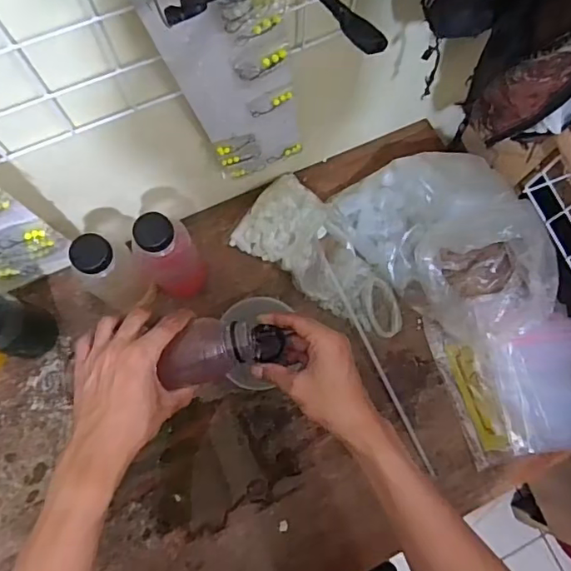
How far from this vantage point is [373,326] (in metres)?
0.70

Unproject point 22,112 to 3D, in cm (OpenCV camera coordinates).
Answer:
(-21.2, -14.0, 41.3)

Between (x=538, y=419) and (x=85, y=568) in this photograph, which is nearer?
(x=85, y=568)

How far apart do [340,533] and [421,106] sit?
584 mm

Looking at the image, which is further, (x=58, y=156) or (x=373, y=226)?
(x=373, y=226)

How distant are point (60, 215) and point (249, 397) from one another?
32.3cm

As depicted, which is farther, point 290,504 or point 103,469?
point 290,504

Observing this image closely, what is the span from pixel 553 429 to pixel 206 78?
59.7 centimetres

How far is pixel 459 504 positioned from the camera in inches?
26.24

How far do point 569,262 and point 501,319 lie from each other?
139 mm

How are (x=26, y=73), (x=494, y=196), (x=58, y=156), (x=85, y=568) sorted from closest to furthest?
1. (x=26, y=73)
2. (x=85, y=568)
3. (x=58, y=156)
4. (x=494, y=196)

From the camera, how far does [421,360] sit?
704mm

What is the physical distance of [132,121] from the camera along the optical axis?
495 mm

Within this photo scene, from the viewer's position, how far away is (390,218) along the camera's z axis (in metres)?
0.71

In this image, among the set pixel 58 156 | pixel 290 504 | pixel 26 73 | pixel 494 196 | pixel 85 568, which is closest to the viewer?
pixel 26 73

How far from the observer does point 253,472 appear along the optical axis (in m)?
0.68

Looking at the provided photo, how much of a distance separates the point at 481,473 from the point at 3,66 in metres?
0.67

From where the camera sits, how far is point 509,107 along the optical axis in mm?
466

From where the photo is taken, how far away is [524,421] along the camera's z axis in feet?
2.24

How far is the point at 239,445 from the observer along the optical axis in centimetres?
68.4

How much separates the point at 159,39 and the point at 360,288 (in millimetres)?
430

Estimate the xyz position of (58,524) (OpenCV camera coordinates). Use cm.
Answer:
(-16.9, 17.7, 41.3)

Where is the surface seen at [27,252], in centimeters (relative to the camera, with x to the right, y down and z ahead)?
(-26.9, -3.6, 55.0)
